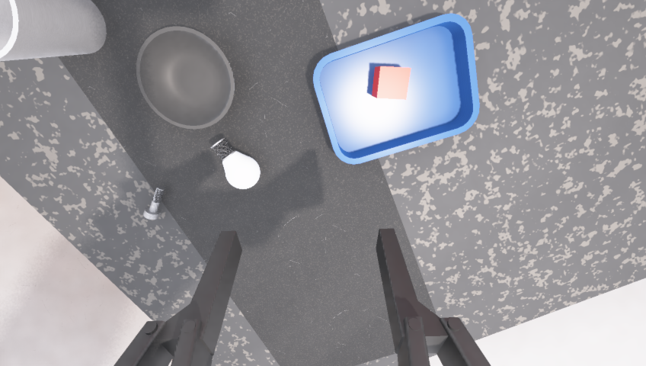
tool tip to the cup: 23 cm
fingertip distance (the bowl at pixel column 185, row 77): 21 cm
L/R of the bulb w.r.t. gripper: left
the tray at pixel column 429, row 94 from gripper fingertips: 20 cm
